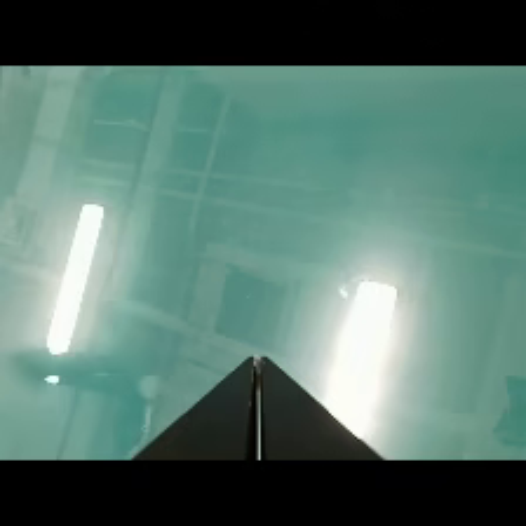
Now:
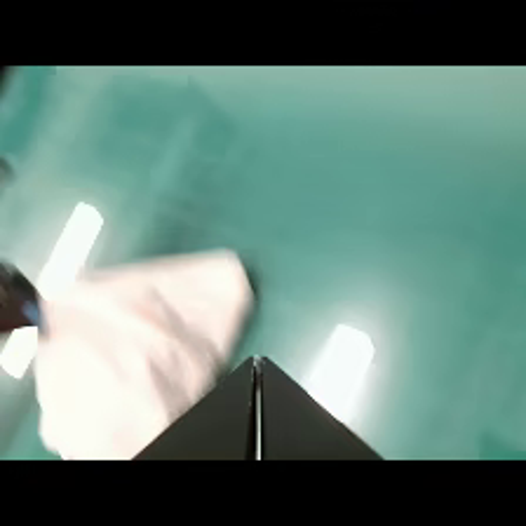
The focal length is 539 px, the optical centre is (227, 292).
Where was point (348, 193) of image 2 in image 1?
[298, 90]
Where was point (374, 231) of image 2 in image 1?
[332, 124]
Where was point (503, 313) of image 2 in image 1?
[488, 181]
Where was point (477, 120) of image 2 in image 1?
out of view
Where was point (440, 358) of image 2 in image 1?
[423, 247]
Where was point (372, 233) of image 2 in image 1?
[330, 127]
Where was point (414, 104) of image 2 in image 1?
out of view
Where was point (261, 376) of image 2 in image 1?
on the gripper
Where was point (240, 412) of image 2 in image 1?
on the gripper
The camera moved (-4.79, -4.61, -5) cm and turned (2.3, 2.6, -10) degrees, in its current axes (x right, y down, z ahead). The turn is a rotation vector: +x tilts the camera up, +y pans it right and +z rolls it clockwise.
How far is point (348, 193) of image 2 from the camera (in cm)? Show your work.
Match in image 1: (298, 90)
Lens distortion: small
Corrected for the turn = (298, 90) rotated by (-2.3, -2.6, 10) degrees = (304, 128)
Parallax in y = 128 - 193 = -65 px
Pixels from centre = 128 - 292 = -164 px
Depth = (focal length * move down - pixels from centre * move ahead) / parallax = (539 * (-4.61) - (-164) * (-5)) / (-65) = (-2484.79 - 820) / (-65) = -3304.79 / (-65) = 50.8 cm
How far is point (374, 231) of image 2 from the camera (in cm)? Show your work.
Match in image 1: (332, 124)
Lens distortion: small
Corrected for the turn = (332, 124) rotated by (-2.3, -2.6, 10) degrees = (331, 167)
Parallax in y = 167 - 231 = -64 px
Pixels from centre = 167 - 292 = -125 px
Depth = (focal length * move down - pixels from centre * move ahead) / parallax = (539 * (-4.61) - (-125) * (-5)) / (-64) = (-2484.79 - 625) / (-64) = -3109.79 / (-64) = 48.6 cm
